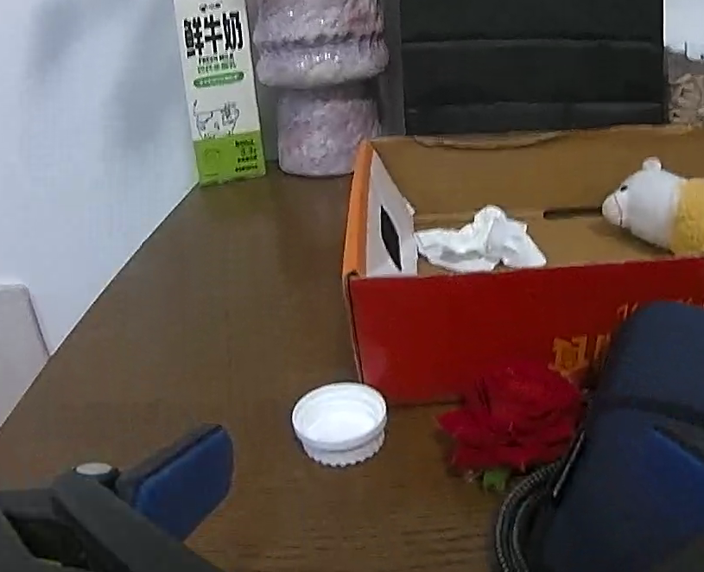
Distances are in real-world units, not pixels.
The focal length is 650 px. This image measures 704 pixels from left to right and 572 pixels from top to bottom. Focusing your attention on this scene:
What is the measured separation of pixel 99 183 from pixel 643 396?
0.752 meters

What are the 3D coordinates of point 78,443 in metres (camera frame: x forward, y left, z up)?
(0.305, 0.143, -0.080)

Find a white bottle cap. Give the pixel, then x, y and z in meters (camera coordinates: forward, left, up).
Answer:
(339,423), at (0.274, 0.006, -0.059)

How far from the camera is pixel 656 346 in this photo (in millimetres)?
223

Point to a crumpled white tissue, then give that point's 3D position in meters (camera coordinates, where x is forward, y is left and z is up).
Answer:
[485, 238], at (0.422, -0.088, 0.032)

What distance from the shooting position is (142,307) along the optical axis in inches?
17.06

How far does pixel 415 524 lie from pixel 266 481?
0.231 ft

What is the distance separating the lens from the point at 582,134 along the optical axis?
0.455 meters

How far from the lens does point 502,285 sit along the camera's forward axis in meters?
0.264

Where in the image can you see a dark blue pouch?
(670, 428)

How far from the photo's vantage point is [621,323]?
24.9cm

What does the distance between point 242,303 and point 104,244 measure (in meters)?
0.498

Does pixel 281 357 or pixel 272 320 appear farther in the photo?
pixel 272 320

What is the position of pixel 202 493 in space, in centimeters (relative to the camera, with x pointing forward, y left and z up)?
(12.8, 3.2, -4.3)

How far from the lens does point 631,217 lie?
0.411m

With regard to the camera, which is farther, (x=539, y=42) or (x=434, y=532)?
(x=539, y=42)

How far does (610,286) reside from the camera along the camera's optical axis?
0.262 metres

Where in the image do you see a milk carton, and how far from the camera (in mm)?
(218, 73), 619 mm

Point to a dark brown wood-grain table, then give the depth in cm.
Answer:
(238, 315), 40.6 cm

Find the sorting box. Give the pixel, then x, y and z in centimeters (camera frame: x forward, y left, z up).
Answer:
(644, 298), at (26.4, -12.9, -0.6)

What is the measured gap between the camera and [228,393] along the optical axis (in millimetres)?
332

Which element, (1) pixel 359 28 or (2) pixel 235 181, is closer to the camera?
(1) pixel 359 28

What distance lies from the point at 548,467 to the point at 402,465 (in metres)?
0.065
